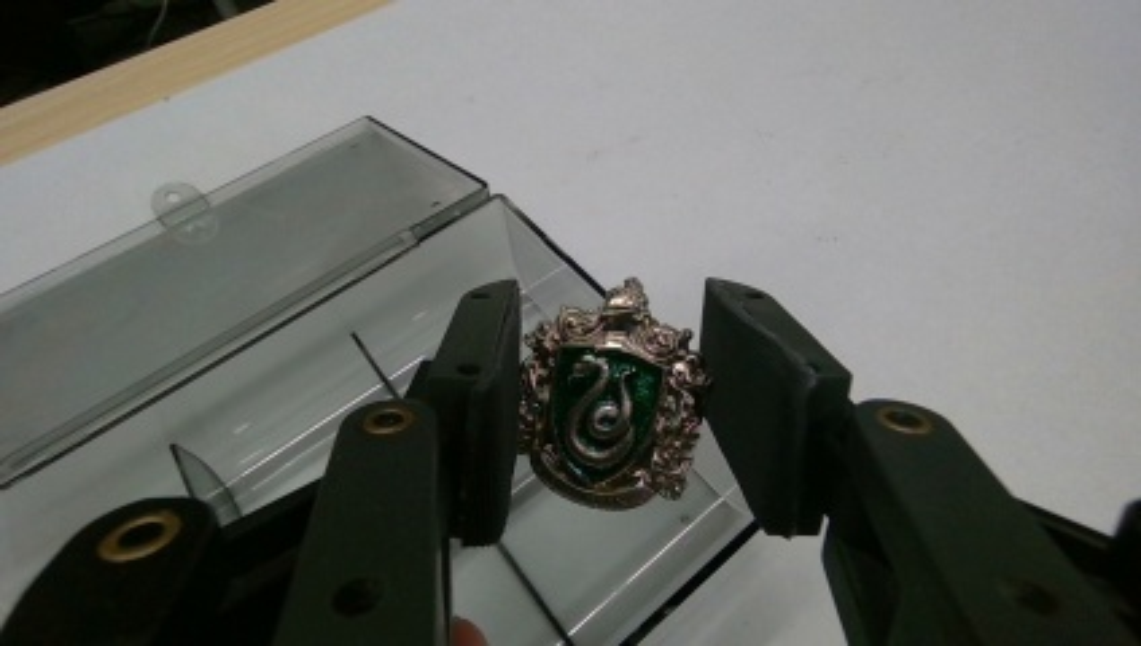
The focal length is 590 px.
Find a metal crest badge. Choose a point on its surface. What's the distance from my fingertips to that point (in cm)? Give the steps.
Where the fingertips would meet: pixel (622, 333), depth ≈ 11.2 cm
Metal crest badge: pixel (614, 380), depth ≈ 8.8 cm
Ahead = object depth - fingertip depth = 8.8 - 11.2 = -2.4 cm
Right of the fingertips ≈ -0.3 cm
Down from the fingertips ≈ 0.7 cm
Total distance = √(ahead² + right² + down²) = √((-2.4)² + (-0.3)² + 0.7²) = 2.5 cm
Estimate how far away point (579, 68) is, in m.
0.294
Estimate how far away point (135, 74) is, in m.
0.349
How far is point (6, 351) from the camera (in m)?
0.220
